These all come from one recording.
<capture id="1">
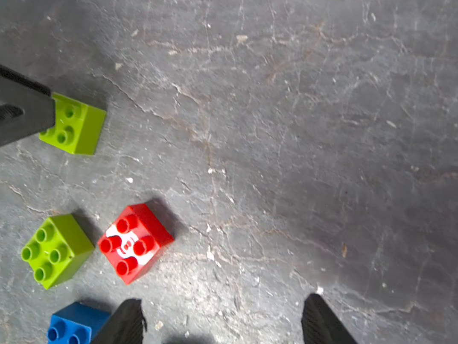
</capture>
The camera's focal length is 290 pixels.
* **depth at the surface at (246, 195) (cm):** 17
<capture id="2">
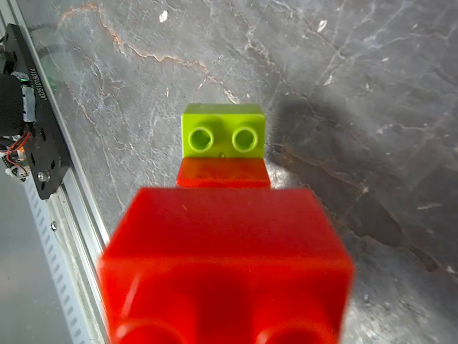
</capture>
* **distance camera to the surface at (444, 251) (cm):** 11
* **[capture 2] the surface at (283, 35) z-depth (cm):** 14
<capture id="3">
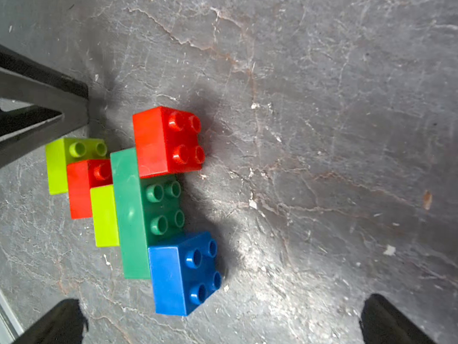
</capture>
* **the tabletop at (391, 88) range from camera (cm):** 12
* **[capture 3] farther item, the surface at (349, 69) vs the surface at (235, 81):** surface at (235, 81)
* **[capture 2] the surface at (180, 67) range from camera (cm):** 18
